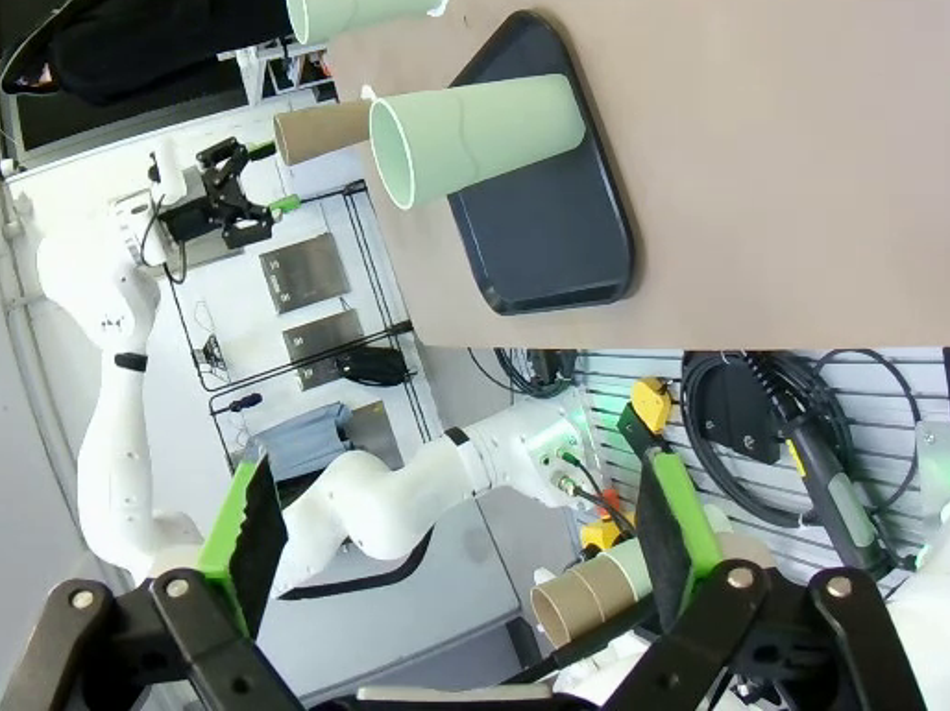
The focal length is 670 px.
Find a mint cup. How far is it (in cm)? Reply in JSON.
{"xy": [438, 143], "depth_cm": 47.0}
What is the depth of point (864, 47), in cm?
27.6
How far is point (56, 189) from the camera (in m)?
3.747
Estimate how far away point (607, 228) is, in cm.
54.7
